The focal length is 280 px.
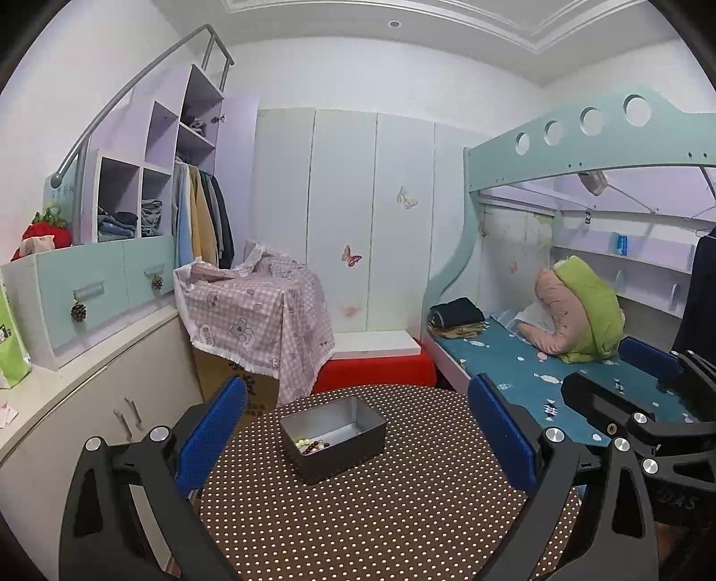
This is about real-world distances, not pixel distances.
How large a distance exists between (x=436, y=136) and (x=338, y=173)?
2.384 ft

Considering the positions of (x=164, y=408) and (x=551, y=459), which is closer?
(x=551, y=459)

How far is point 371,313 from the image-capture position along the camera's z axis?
182.7 centimetres

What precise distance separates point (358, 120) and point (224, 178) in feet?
2.988

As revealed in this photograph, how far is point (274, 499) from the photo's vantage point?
0.294 meters

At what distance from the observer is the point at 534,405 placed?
898 millimetres

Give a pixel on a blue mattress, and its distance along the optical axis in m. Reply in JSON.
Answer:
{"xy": [515, 362], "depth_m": 1.269}

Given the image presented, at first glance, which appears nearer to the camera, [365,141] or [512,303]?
[365,141]

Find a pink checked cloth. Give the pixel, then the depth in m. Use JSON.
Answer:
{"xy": [255, 313], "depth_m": 0.944}

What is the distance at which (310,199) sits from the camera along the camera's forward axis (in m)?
1.603

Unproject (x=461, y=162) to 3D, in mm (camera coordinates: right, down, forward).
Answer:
(699, -948, 1651)

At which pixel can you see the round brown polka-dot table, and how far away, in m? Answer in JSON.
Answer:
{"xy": [403, 514], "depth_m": 0.277}

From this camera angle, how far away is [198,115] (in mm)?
1250

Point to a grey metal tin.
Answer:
(334,436)

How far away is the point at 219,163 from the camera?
1.374 metres

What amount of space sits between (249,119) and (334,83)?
61.4 centimetres

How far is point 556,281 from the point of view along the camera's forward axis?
4.520 feet

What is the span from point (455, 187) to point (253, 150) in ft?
4.353

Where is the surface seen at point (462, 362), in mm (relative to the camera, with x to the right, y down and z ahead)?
(524, 317, 1322)

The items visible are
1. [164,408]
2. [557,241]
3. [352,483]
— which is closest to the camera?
[352,483]

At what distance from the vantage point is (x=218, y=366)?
1026 millimetres
